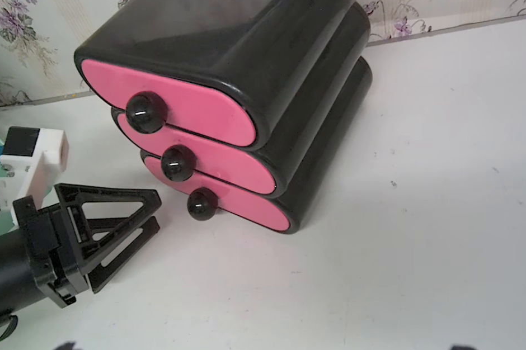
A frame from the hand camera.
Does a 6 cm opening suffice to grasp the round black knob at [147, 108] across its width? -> yes
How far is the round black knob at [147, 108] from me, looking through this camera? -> 27.7 cm
